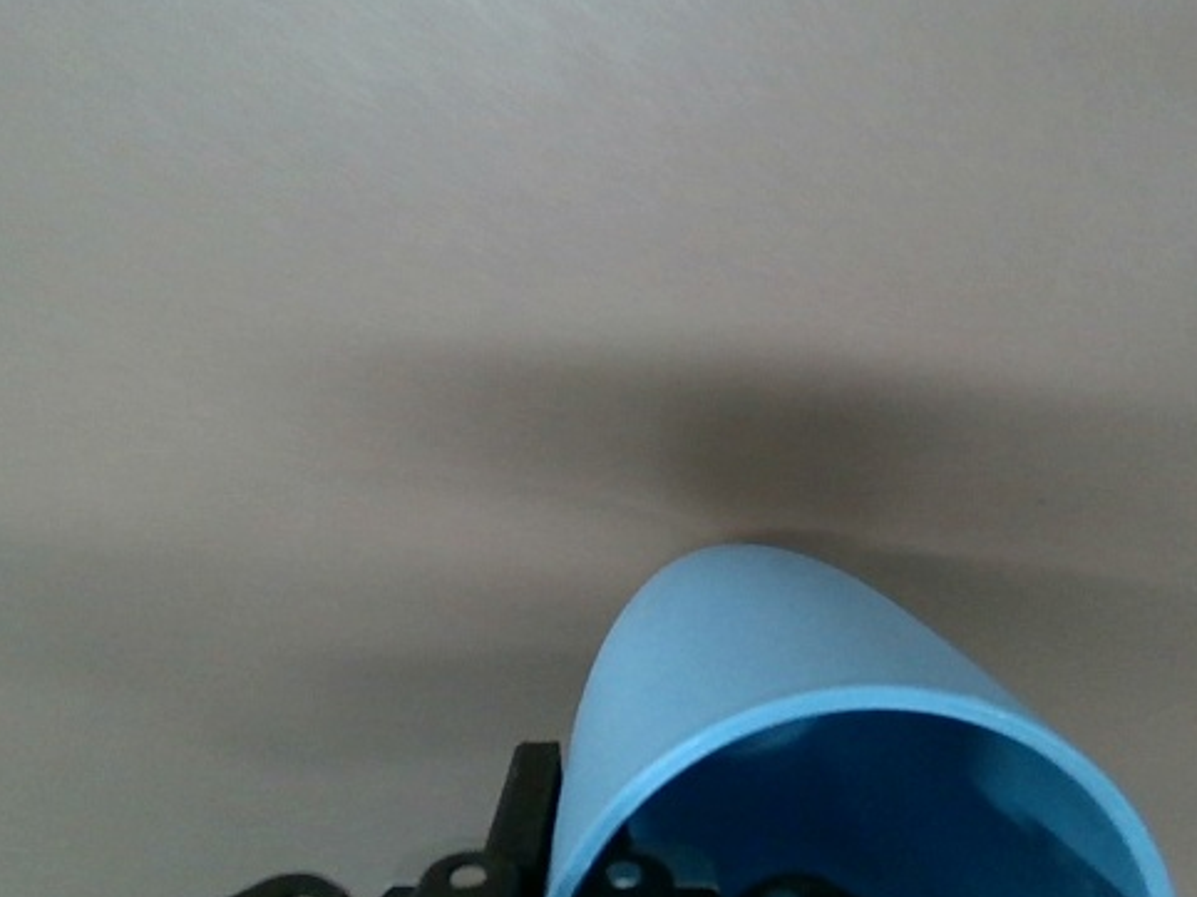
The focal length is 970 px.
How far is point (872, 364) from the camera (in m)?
0.226
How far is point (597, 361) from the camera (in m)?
0.225
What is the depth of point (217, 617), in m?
0.242
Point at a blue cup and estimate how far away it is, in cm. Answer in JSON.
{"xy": [733, 786], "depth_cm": 21.6}
